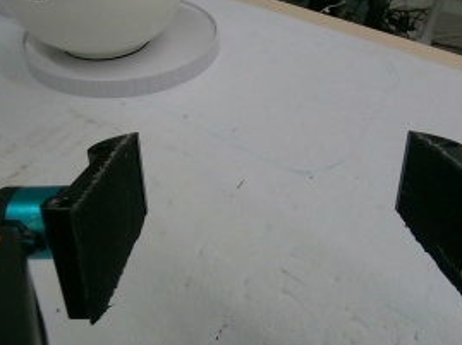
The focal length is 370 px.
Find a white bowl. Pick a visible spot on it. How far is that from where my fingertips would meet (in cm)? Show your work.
Where the fingertips would meet: pixel (271, 198), depth ≈ 11.2 cm
White bowl: pixel (103, 11), depth ≈ 24.5 cm
Ahead = object depth − fingertip depth = 24.5 − 11.2 = 13.3 cm
Right of the fingertips ≈ -10.0 cm
Down from the fingertips ≈ -11.6 cm
Straight-line distance = √(ahead² + right² + down²) = √(13.3² + (-10.0)² + (-11.6)²) = 20.3 cm
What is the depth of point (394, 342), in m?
0.161
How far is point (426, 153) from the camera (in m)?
0.097
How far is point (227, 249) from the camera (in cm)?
19.2
